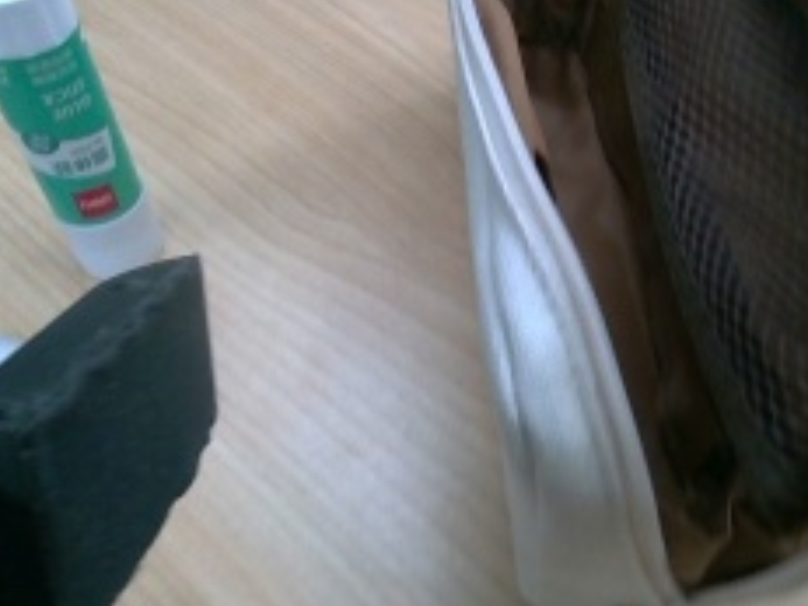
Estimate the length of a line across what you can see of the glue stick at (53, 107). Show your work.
Real span ≈ 2.3 cm
Opposite edges: (13, 129), (99, 83)
Apparent span = √((99 - 13)² + (129 - 83)²) = 98 px
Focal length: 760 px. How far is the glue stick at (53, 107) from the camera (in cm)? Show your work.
Distance from the camera = focal length × real span / apparent span = 760 × 2.3 / 98 = 17.8 cm
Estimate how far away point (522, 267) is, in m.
0.101
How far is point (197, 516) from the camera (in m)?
0.186
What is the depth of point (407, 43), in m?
0.317
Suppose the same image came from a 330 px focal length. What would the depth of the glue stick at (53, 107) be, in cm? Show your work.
Distance from the camera = focal length × real span / apparent span = 330 × 2.3 / 98 = 7.7 cm
